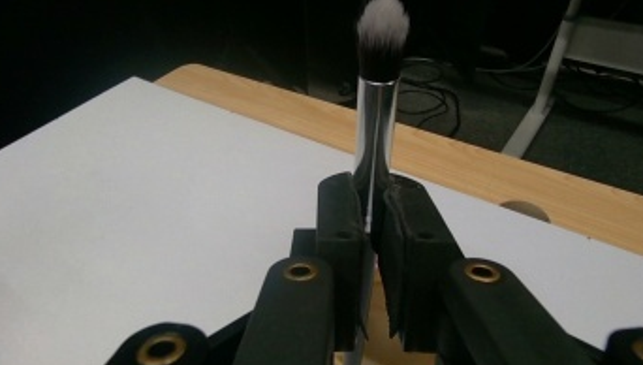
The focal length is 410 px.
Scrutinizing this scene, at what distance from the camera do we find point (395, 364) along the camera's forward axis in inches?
9.65

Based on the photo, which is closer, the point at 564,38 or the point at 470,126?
the point at 564,38

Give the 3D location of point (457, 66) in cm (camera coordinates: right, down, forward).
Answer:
(57.6, -48.7, 171.9)

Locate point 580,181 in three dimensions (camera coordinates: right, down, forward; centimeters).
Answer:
(25.6, -0.1, 39.5)

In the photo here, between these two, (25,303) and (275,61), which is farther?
(275,61)

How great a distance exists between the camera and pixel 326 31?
1.481 meters

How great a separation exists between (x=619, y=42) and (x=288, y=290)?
159.2cm

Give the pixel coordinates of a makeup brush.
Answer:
(376, 81)

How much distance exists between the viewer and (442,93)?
1.743 m

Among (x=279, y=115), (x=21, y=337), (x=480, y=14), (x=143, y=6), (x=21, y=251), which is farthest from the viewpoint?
(x=480, y=14)

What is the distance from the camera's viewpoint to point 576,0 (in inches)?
49.40

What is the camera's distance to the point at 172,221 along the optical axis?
1.249 ft

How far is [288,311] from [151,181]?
0.402 m

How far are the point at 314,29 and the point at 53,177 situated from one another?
117.9cm

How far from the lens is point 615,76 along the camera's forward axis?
168.6cm

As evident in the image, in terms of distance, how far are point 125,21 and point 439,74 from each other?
1317 millimetres

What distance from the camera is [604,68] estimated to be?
1654mm

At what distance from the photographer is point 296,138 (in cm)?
45.7
